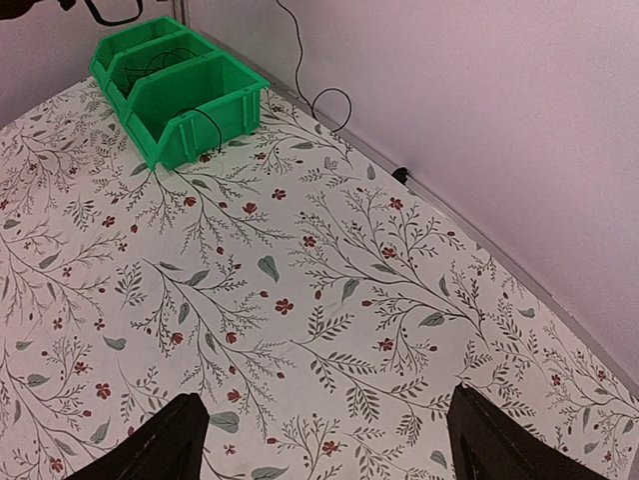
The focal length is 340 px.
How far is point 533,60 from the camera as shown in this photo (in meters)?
0.259

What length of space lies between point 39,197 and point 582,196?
2.236 ft

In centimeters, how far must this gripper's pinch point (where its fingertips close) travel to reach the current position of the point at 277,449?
21.0

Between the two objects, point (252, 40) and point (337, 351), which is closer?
point (337, 351)

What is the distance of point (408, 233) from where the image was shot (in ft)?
1.305

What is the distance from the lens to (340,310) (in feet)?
1.099

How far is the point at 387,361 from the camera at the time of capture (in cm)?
31.1

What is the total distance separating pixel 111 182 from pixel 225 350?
0.273 metres

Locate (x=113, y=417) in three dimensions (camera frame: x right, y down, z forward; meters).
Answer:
(-0.191, 0.165, 0.243)

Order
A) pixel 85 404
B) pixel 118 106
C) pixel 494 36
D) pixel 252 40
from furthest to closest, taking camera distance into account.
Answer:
pixel 252 40
pixel 118 106
pixel 494 36
pixel 85 404

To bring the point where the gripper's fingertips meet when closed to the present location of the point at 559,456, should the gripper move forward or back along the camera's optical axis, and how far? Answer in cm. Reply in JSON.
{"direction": "back", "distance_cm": 4.3}

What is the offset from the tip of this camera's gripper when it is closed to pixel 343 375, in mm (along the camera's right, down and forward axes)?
(20, 76, 205)

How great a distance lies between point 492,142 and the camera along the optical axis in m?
0.351

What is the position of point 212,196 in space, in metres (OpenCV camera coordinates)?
(-0.131, -0.049, 0.393)

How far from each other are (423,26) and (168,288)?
1.309ft

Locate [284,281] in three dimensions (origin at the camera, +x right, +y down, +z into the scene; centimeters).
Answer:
(-3.8, 4.5, 34.5)

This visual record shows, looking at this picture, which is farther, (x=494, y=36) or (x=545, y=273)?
(x=545, y=273)

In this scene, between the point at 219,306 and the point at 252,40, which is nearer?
the point at 219,306

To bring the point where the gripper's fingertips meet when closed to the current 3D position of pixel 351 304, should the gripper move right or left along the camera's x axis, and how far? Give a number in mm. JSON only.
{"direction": "right", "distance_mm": 30}

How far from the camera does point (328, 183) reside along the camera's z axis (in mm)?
426

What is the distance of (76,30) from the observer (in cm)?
47.5

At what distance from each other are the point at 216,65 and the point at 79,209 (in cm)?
28.0

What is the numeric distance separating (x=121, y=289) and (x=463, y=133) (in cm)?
42.7

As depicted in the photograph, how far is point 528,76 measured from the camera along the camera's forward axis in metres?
0.273

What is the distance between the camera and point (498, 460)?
65mm

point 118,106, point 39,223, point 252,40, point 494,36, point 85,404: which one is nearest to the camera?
point 85,404

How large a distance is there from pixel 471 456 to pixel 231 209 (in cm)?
35.4
